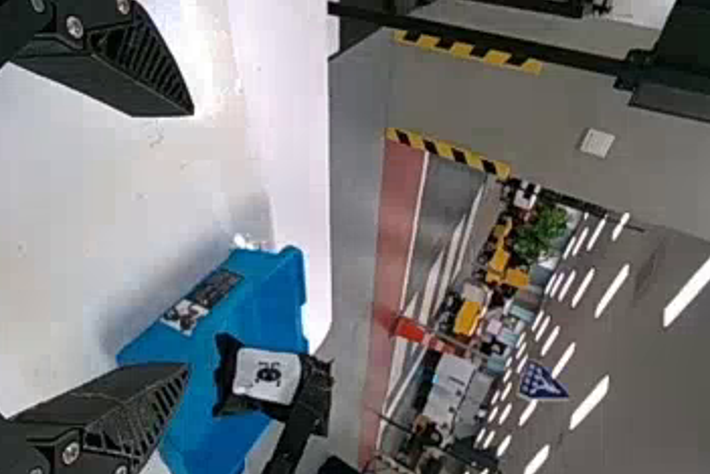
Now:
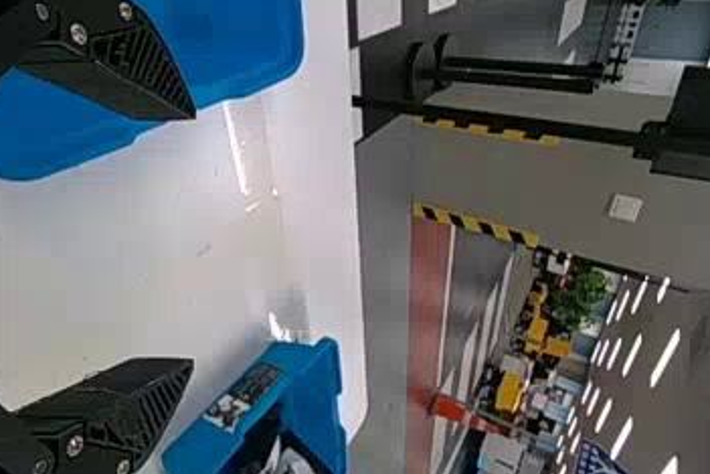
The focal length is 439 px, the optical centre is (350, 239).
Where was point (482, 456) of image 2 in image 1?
[437, 373]
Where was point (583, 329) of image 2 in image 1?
[541, 262]
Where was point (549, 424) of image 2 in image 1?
[500, 347]
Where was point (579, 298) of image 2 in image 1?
[541, 233]
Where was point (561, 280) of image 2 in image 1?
[526, 215]
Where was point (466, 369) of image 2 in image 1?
[428, 295]
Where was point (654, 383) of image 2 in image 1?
[599, 313]
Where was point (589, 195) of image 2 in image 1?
[564, 128]
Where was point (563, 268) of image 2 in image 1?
[529, 203]
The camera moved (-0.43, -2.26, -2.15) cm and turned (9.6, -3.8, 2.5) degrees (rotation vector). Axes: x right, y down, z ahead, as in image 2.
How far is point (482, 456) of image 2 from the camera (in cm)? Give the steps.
Match in image 1: (437, 373)
Lens distortion: small
Corrected for the turn = (437, 373) rotated by (-9.6, 3.8, -2.5) degrees = (483, 457)
Shift in x = 483 - 482 = 1 px, too small to triangulate
Estimated depth ≈ 755.4 cm
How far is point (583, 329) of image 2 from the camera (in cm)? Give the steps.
Match in image 1: (541, 262)
Lens distortion: small
Corrected for the turn = (541, 262) rotated by (-9.6, 3.8, -2.5) degrees = (584, 330)
Shift in x = 584 - 583 = 1 px, too small to triangulate
Estimated depth ≈ 988.7 cm
